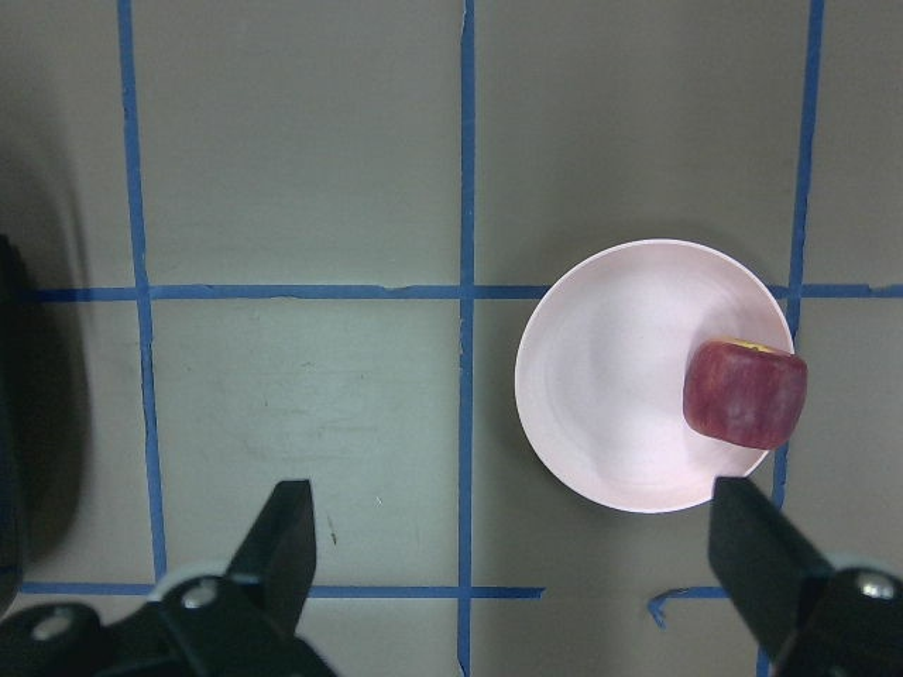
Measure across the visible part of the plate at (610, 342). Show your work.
True size ≈ 19.4 cm
Edge pixels: (616, 506), (682, 241)
Apparent size = √((682 − 616)² + (506 − 241)²) = 273 px
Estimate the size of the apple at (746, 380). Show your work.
True size ≈ 6.7 cm
Edge pixels: (731, 441), (756, 343)
Apparent size = √((756 − 731)² + (441 − 343)²) = 101 px
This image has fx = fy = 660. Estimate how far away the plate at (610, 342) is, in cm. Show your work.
Distance from the camera = focal length × true size ÷ apparent size = 660 × 19.4 ÷ 273 = 46.9 cm
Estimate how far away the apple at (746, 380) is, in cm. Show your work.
Distance from the camera = focal length × true size ÷ apparent size = 660 × 6.7 ÷ 101 = 43.8 cm
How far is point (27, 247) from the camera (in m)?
0.477
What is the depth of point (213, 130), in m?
0.465
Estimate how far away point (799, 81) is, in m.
0.457
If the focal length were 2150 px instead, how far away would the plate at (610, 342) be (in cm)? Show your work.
Distance from the camera = focal length × true size ÷ apparent size = 2150 × 19.4 ÷ 273 = 152.8 cm
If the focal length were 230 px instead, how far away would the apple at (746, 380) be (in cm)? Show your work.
Distance from the camera = focal length × true size ÷ apparent size = 230 × 6.7 ÷ 101 = 15.3 cm
